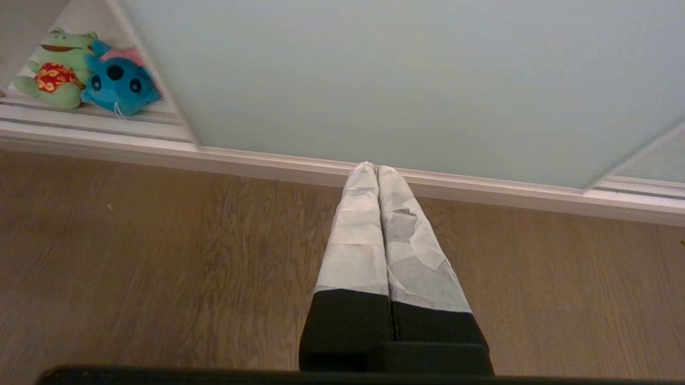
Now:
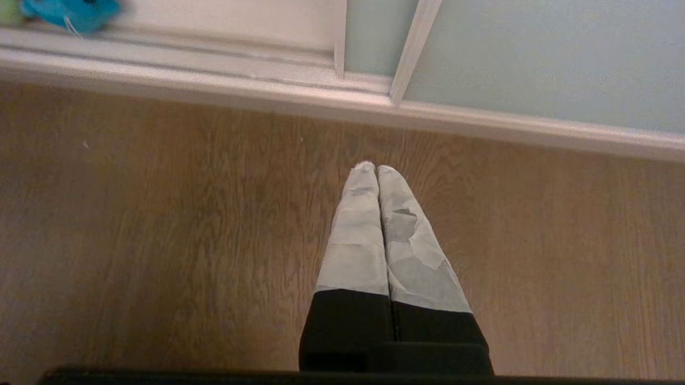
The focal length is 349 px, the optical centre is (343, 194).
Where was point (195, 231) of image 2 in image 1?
[201, 283]
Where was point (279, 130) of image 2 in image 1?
[281, 194]
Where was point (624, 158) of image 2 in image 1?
[583, 217]
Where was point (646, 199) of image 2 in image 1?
[609, 252]
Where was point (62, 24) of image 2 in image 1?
[111, 108]
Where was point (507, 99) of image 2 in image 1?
[473, 164]
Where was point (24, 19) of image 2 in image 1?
[80, 104]
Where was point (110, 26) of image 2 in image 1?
[146, 111]
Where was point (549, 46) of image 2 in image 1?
[497, 119]
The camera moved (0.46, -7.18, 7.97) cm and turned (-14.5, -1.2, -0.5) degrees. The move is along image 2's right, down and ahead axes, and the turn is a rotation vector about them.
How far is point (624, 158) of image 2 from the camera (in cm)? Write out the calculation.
Same point in image 1: (583, 217)
Lens distortion: small
Corrected for the turn = (583, 217) rotated by (14.5, 1.2, 0.5) degrees = (598, 130)
Disparity in y = 130 - 158 = -28 px
Pixels from centre = 130 - 194 = -64 px
Depth = (focal length · move down - pixels from centre · move ahead) / disparity = (349 · (-7.18) - (-64) · 7.97) / (-28) = (-2505.82 - (-510.08)) / (-28) = -1995.74 / (-28) = 71.3 cm
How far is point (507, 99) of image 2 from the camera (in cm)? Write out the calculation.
Same point in image 1: (473, 164)
Lens distortion: small
Corrected for the turn = (473, 164) rotated by (14.5, 1.2, 0.5) degrees = (490, 72)
Disparity in y = 72 - 99 = -27 px
Pixels from centre = 72 - 194 = -122 px
Depth = (focal length · move down - pixels from centre · move ahead) / disparity = (349 · (-7.18) - (-122) · 7.97) / (-27) = (-2505.82 - (-972.34)) / (-27) = -1533.48 / (-27) = 56.8 cm
